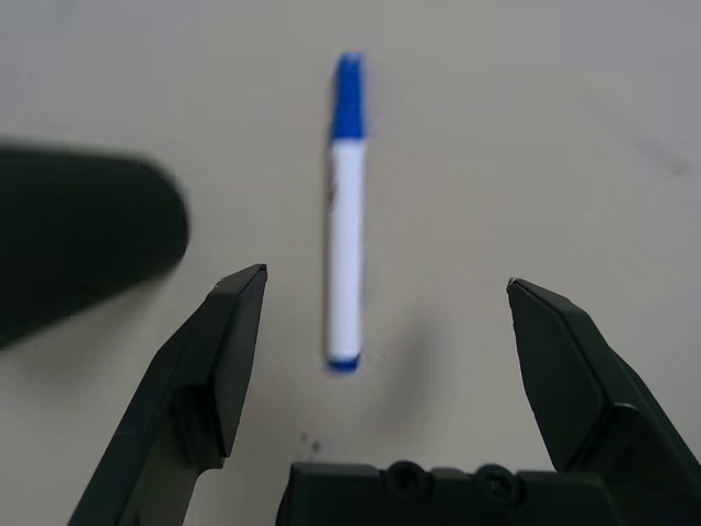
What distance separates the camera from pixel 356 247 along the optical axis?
0.620ft

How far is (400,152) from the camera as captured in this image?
7.21 inches

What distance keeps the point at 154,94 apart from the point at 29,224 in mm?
112

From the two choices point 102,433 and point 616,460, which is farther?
point 102,433

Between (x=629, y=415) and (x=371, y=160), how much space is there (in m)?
0.138

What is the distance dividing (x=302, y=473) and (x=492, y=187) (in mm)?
147

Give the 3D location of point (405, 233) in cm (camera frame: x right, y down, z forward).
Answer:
(2.5, -1.4, 19.0)

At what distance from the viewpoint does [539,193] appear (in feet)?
0.569

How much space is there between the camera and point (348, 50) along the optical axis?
0.588 ft

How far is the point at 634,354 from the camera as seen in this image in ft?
0.582

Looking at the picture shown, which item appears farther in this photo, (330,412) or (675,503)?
(330,412)

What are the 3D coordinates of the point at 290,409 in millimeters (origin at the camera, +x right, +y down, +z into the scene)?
(-31, 75, 225)

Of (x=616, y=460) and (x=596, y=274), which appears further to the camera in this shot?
(x=596, y=274)

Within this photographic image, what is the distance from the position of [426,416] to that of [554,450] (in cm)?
11.7

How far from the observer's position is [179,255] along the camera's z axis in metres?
0.209

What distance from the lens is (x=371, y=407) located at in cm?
21.3

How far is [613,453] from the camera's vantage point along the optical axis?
81 millimetres

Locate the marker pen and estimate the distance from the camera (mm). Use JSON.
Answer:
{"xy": [347, 214], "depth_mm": 183}
